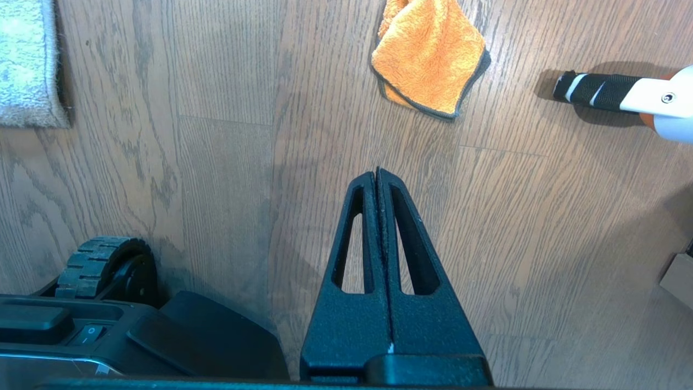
The distance from the cloth at pixel column 430, row 55 to the point at column 499, row 144 is 15.7 centimeters.
Relative to the camera, the point at column 208, row 87 sits at a depth of 45.0 centimeters.
The depth at the cloth at pixel column 430, row 55 is 39.3 centimeters.
Along the camera's viewing axis, the point at column 653, row 272 is 53.0 centimeters out.
The depth at the point at column 213, row 96 is 45.4 centimeters.
